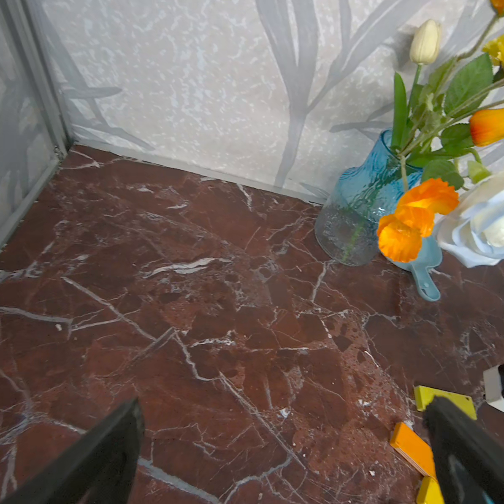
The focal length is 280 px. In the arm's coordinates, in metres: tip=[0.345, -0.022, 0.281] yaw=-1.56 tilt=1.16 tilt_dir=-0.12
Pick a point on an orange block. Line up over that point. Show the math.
Orange block: at (406, 440)
Where the gripper would land: (210, 467)
Gap right in the image ≈ 0.239 m
Gap up in the image ≈ 0.028 m
Image right, in the arm's axes = (cos(yaw), sin(yaw)) = (cos(-1.56), sin(-1.56)) = (0.011, -1.000)
Image up, in the arm's axes = (-sin(yaw), cos(yaw)) = (1.000, 0.011)
Move = gap right × image right + gap up × image up = 0.239 × (0.011, -1.000) + 0.028 × (1.000, 0.011) = (0.031, -0.239) m
Target = tip + move = (0.345, -0.022) + (0.031, -0.239) = (0.376, -0.261) m
Distance to move = √(0.031² + (-0.239)²) = 0.241 m
Lined up before the move (within 0.02 m)? 0.241 ≥ 0.02, so no
